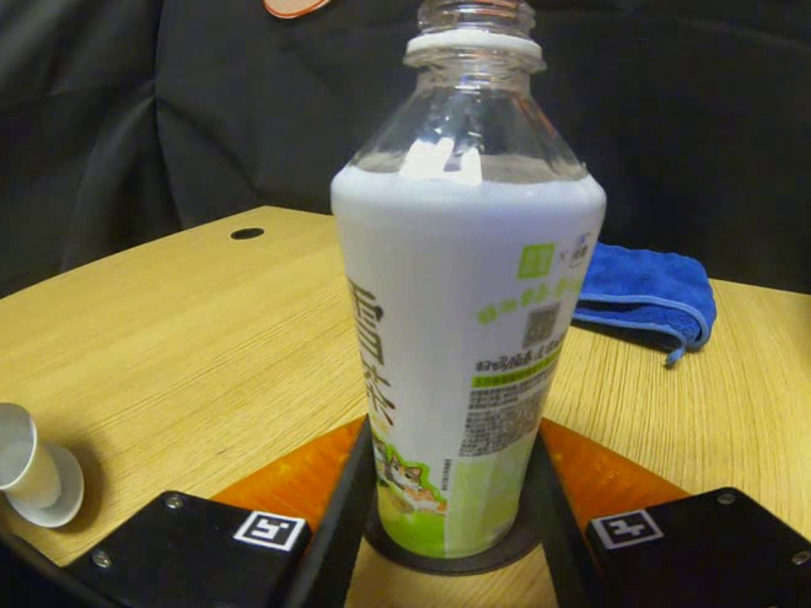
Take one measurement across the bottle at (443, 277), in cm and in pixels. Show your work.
Real size ≈ 4.7 cm
Edges: (351, 291), (592, 256)
Apparent size = √((592 − 351)² + (291 − 256)²) = 244 px
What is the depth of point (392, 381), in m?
0.08
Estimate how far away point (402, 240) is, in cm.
6.4
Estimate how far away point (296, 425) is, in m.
0.20
